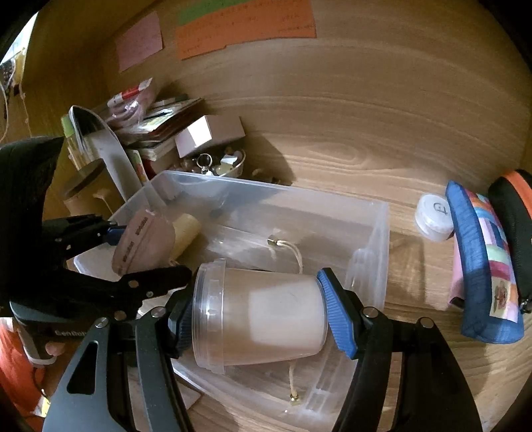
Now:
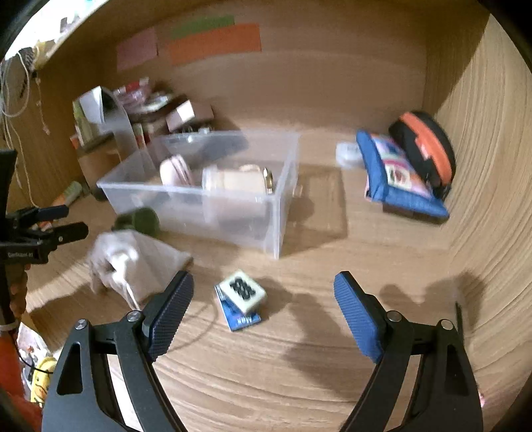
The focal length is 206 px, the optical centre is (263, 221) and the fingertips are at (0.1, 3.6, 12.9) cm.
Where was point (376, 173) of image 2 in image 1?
[478, 297]
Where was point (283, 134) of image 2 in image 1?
[361, 202]
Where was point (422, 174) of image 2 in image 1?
[524, 291]
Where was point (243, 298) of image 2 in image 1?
out of view
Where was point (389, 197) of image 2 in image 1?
[483, 331]
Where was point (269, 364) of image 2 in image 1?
out of view
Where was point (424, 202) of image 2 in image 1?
[512, 331]
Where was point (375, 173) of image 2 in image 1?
[477, 296]
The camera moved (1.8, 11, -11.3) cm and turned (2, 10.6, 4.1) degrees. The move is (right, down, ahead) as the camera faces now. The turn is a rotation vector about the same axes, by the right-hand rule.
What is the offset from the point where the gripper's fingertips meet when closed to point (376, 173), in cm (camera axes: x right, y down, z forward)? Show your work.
Same point in image 1: (478, 297)
Lens distortion: too large to triangulate
Depth by eye ≈ 22.8 cm
Right of the camera ≈ 14.4 cm
Down from the camera ≈ -6.0 cm
From the fingertips = (right, down, depth) - fingertips = (14.4, -6.0, 22.8) - (0.1, 3.6, 12.9) = (14.3, -9.6, 9.9) cm
Is that point where the fingertips would close? no
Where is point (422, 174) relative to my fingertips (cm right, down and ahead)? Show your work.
Same point in image 1: (524, 291)
Lens distortion: too large to triangulate
Depth by eye ≈ 20.5 cm
Right of the camera ≈ 21.1 cm
Down from the camera ≈ -6.1 cm
From the fingertips = (right, down, depth) - fingertips = (21.1, -6.1, 20.5) - (0.1, 3.6, 12.9) = (21.0, -9.7, 7.6) cm
Is that point where the fingertips would close? no
